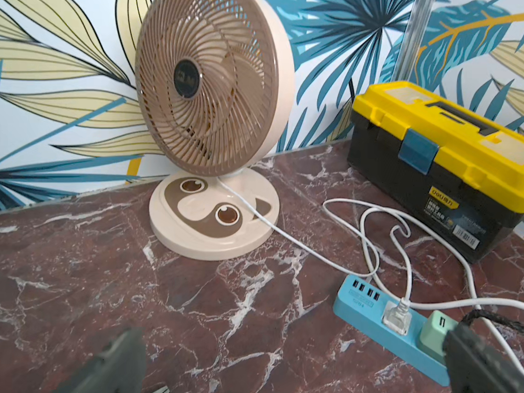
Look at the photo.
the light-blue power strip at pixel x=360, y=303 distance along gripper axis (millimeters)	227
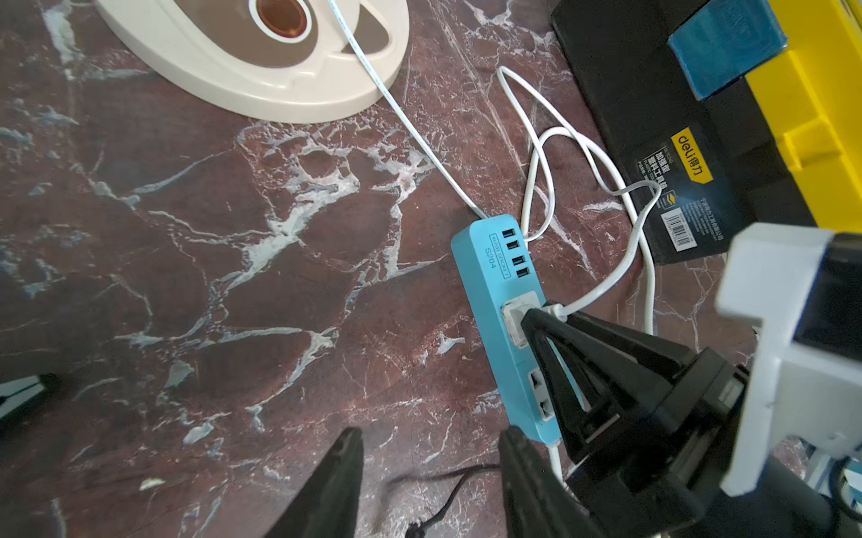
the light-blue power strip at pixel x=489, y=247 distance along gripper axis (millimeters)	149
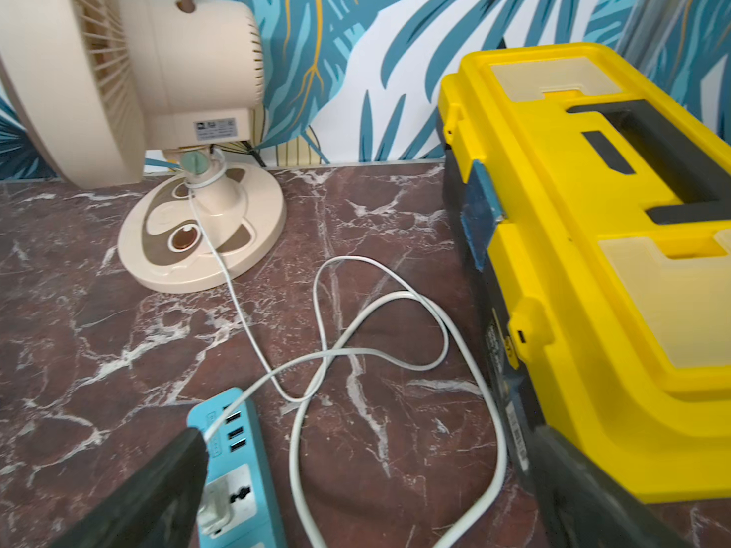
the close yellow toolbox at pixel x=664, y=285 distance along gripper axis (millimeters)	79
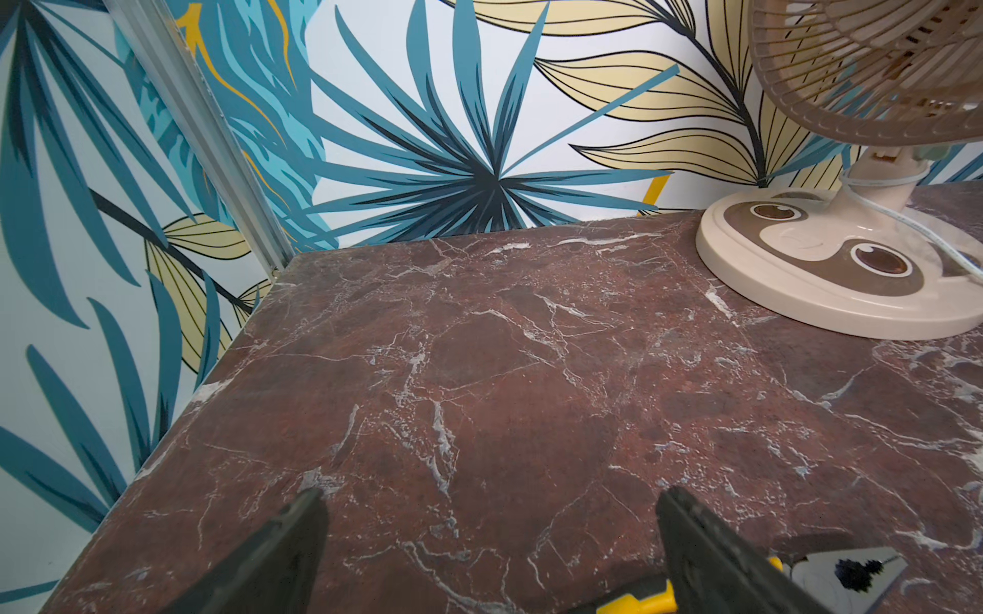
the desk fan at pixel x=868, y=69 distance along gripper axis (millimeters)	206
